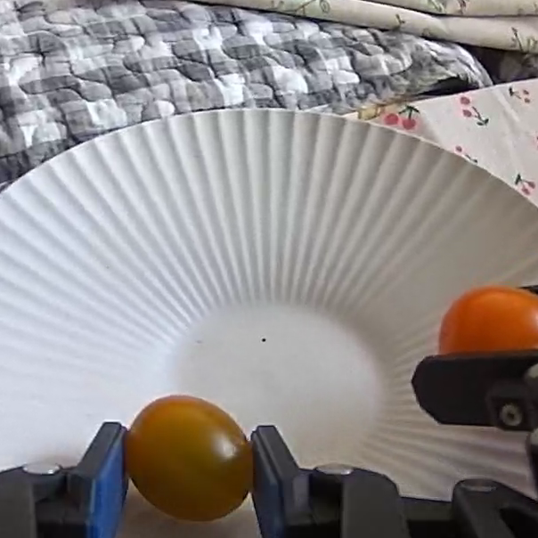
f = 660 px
The span of the brownish-yellow tomato seen at (186,454) from edge to edge is 1.2 inches.
Measured point to point, the white plate seen at (275,265) and the brownish-yellow tomato seen at (186,454) are 4.5 inches apart.
